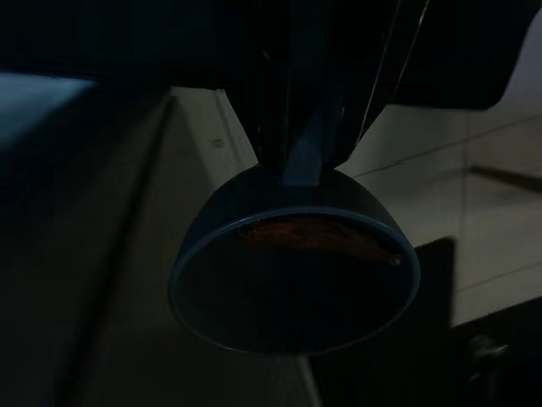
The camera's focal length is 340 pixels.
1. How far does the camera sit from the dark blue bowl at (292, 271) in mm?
168 mm.
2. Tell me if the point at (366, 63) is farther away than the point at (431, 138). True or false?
False.
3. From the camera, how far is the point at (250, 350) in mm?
141 mm.
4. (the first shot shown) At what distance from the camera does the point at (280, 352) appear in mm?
144 mm.
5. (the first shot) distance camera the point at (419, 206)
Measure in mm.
934 mm.
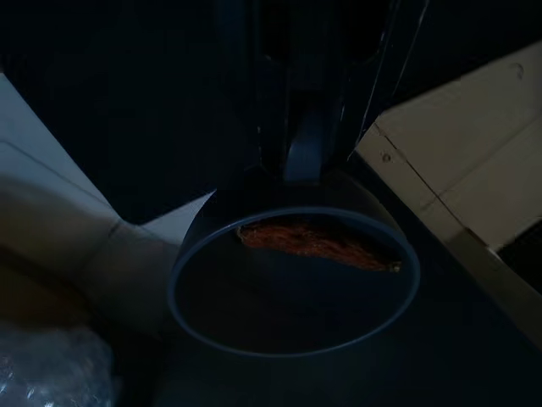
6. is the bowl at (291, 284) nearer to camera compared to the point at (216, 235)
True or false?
False.
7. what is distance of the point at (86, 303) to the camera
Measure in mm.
803 mm.
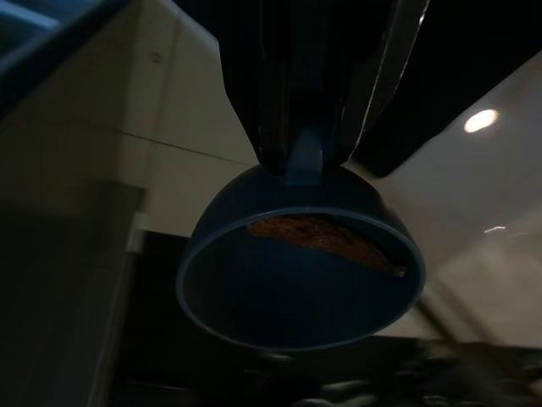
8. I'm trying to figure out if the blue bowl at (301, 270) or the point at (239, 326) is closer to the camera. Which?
The point at (239, 326).
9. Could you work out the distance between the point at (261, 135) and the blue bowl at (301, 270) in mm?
108 mm.
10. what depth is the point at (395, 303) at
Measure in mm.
135 mm.
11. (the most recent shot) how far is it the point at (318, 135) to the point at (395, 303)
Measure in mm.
85 mm.
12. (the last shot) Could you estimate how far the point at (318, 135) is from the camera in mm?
84 mm.
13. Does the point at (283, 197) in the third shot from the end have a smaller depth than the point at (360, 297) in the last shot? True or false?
True.
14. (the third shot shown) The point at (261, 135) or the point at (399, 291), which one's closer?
The point at (261, 135).
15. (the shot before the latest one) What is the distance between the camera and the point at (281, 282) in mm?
176 mm.
